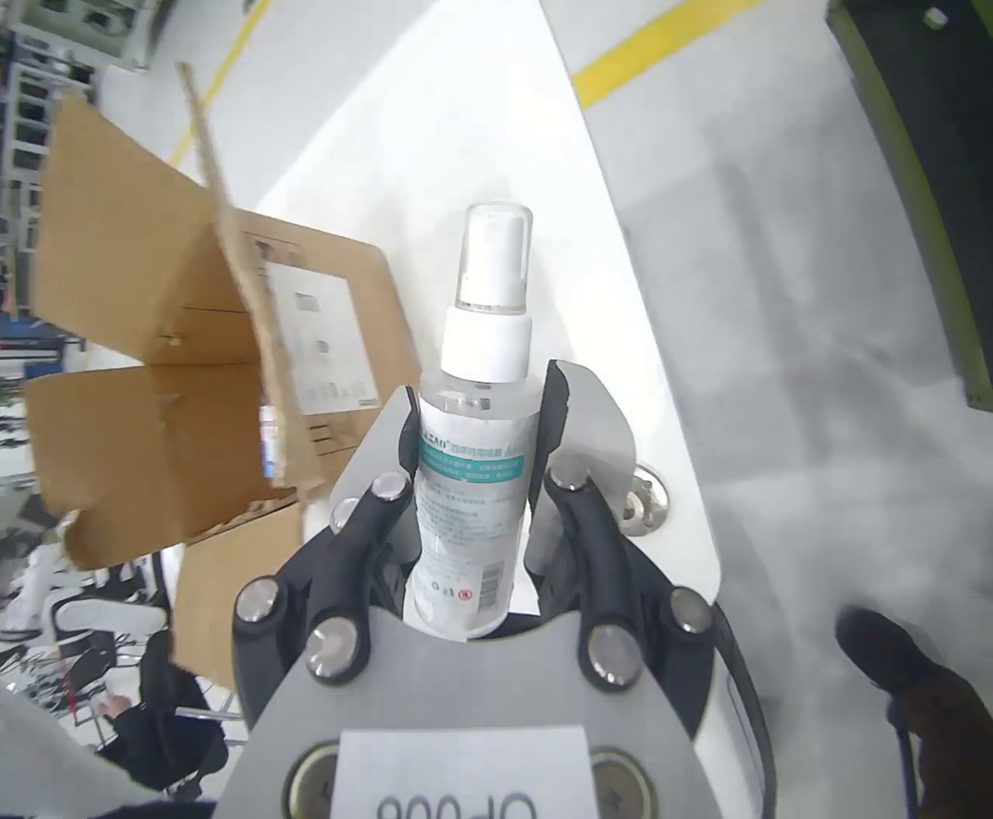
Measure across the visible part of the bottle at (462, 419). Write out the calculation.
Real size ≈ 3.3 cm
Endpoints: (421, 417), (536, 424)
Size in the image = √((536 − 421)² + (424 − 417)²) = 115 px
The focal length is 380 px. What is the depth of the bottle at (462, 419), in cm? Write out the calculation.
Distance = focal length × real size / size in the image = 380 × 3.3 / 115 = 10.9 cm
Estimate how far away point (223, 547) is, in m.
0.311
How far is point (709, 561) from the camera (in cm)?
25.3
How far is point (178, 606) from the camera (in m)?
0.378
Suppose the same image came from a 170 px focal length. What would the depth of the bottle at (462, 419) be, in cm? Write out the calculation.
Distance = focal length × real size / size in the image = 170 × 3.3 / 115 = 4.9 cm
